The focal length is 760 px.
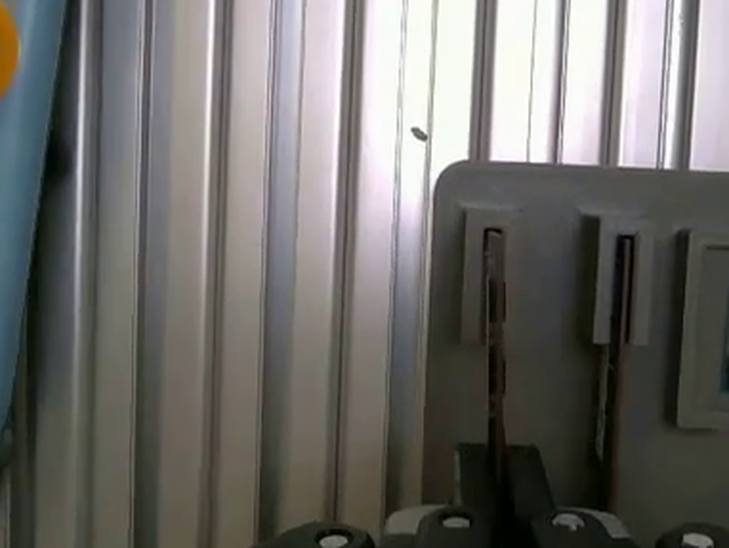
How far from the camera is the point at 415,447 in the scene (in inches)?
9.34

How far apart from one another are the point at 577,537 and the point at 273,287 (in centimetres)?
14.4

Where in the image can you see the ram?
(491, 340)

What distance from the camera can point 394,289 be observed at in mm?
234

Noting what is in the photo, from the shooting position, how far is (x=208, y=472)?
245mm

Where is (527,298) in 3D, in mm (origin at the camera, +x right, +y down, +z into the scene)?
(49, 7, 220)

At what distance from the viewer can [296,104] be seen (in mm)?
234

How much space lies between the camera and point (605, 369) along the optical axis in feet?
0.699

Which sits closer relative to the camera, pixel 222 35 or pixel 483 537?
pixel 483 537

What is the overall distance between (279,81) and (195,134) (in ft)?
0.100

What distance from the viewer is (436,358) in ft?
0.746

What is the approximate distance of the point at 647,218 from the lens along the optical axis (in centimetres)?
21.6

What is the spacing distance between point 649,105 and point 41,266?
0.638ft

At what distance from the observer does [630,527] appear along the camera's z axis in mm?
224

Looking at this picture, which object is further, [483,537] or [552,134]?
[552,134]

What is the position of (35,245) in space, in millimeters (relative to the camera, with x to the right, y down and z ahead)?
(-101, -9, 244)
